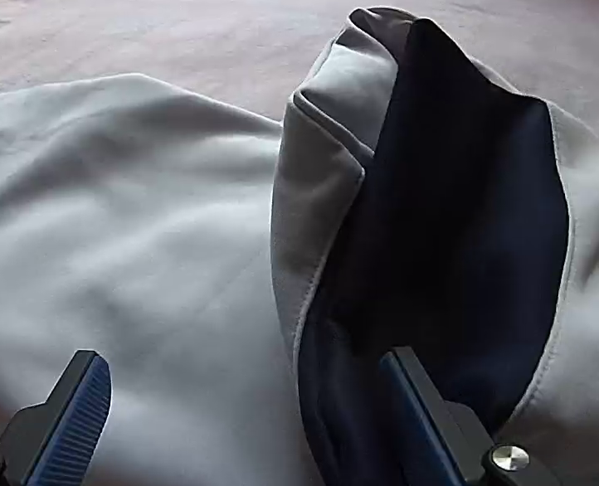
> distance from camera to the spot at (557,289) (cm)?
13.0 centimeters
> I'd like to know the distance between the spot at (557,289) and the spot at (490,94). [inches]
2.9 inches
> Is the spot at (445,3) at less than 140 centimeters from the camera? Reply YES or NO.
YES
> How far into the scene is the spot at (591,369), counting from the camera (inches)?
4.5 inches
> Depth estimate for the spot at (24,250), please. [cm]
19.1 centimeters
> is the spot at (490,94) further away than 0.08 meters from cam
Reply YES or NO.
YES
